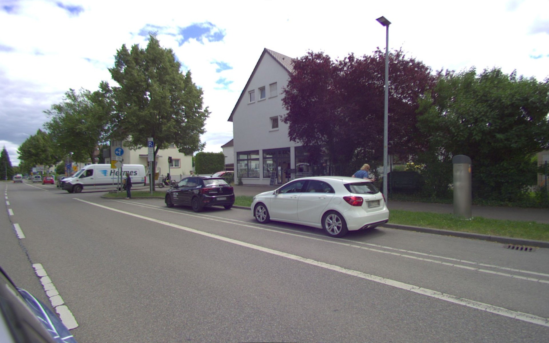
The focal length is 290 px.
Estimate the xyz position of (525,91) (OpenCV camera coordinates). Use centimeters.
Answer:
(820, -246, 917)

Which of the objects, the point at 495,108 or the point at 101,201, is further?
the point at 101,201

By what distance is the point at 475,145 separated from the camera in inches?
445

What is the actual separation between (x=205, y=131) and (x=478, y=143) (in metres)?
18.5

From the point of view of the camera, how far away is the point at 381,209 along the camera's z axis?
6.90m

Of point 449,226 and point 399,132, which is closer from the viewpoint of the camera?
point 449,226

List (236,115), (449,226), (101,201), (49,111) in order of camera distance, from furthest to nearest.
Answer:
(49,111) > (236,115) > (101,201) > (449,226)

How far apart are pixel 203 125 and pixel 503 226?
67.3 feet

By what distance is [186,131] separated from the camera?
24.0 m

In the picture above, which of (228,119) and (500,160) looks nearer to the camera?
(500,160)

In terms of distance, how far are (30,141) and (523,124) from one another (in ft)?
292

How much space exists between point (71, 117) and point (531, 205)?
40.2 m

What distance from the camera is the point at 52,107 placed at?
36.1 meters

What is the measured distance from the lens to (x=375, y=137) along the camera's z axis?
12.9m

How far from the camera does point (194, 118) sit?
75.9ft

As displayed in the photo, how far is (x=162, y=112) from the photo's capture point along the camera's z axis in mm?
24015

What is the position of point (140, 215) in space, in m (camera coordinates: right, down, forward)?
(-4.83, 1.65, 10.66)

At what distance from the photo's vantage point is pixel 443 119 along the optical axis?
10674 mm

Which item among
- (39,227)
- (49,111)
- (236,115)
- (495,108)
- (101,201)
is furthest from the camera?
(49,111)

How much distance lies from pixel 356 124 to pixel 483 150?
466cm

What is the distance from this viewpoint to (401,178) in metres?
14.2

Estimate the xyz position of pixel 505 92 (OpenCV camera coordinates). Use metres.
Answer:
(7.77, -2.51, 9.43)

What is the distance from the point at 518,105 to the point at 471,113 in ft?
4.16
